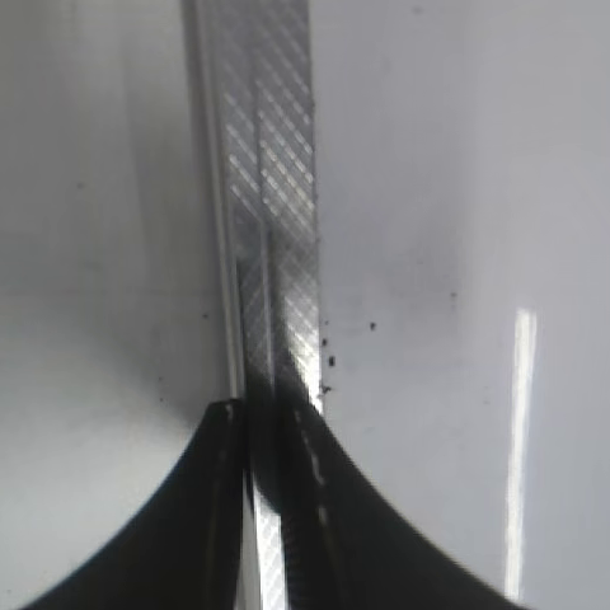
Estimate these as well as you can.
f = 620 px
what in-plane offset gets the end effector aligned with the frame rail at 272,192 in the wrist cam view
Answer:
0.3 centimeters right, then 4.9 centimeters up.
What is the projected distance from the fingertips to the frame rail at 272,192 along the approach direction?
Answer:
0.7 centimeters.
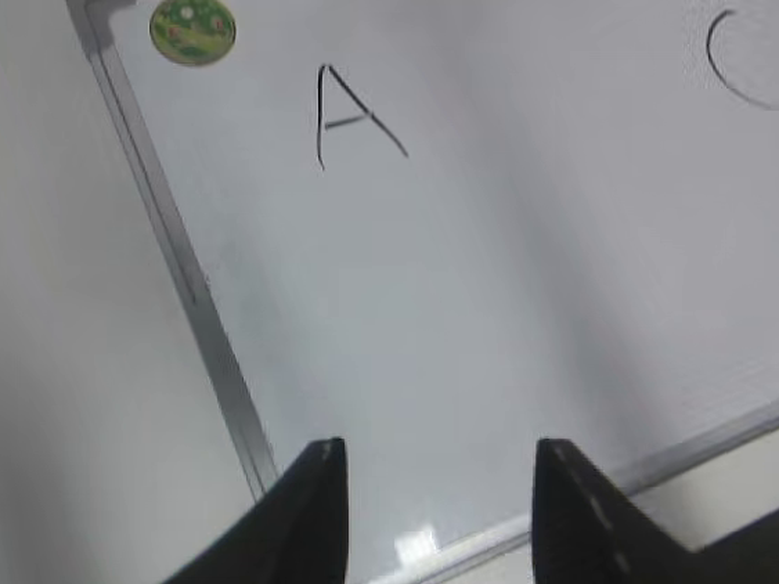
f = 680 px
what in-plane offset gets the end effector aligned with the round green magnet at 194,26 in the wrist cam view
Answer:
15.6 centimeters left, then 8.5 centimeters up.
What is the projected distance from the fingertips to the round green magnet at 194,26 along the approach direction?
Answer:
40.1 centimeters.
